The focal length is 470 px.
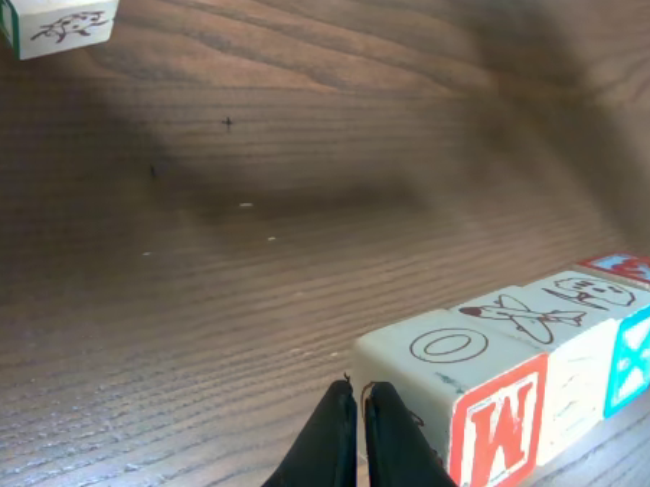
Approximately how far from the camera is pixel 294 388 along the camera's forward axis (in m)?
0.20

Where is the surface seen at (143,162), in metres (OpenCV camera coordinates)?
(-0.068, -0.031, 0.182)

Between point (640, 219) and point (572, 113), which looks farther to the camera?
point (640, 219)

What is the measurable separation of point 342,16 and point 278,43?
1.79 inches

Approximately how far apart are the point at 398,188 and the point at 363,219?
0.099 feet

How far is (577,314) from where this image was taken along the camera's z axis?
0.365 feet

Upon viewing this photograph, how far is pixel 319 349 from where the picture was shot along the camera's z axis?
0.687ft

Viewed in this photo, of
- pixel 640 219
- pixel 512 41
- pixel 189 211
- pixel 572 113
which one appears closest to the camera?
pixel 189 211

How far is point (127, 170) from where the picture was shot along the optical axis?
0.585 ft

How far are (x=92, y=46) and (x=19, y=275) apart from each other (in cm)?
8.6

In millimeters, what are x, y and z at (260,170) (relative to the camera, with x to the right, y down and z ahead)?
(-28, -32, 206)

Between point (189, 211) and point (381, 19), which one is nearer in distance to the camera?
point (189, 211)

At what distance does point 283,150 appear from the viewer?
213mm

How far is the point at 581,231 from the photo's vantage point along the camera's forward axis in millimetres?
336

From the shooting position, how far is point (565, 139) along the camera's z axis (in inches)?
13.48

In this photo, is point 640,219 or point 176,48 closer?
point 176,48

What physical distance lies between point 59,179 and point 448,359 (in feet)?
0.47

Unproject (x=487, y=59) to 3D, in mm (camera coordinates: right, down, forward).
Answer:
(110, -123, 304)

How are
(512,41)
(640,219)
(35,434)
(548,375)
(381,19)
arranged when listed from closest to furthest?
(548,375)
(35,434)
(381,19)
(512,41)
(640,219)

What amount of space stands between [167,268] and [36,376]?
5.3 centimetres

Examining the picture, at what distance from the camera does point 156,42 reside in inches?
7.49

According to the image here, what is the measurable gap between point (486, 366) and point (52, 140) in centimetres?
15.8

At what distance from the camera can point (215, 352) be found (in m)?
0.19
